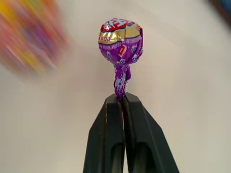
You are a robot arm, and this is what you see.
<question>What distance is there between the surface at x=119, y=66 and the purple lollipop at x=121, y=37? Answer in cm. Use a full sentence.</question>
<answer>The surface at x=119, y=66 and the purple lollipop at x=121, y=37 sit about 1.7 centimeters from each other.</answer>
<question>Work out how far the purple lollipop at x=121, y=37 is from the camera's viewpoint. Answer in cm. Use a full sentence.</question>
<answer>The purple lollipop at x=121, y=37 sits 8.1 centimeters from the camera.</answer>
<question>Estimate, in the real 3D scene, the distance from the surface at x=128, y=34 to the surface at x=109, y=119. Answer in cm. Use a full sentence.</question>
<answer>The distance from the surface at x=128, y=34 to the surface at x=109, y=119 is 4.9 centimeters.</answer>
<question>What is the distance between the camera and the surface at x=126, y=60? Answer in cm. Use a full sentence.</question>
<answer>The surface at x=126, y=60 sits 8.4 centimeters from the camera.</answer>
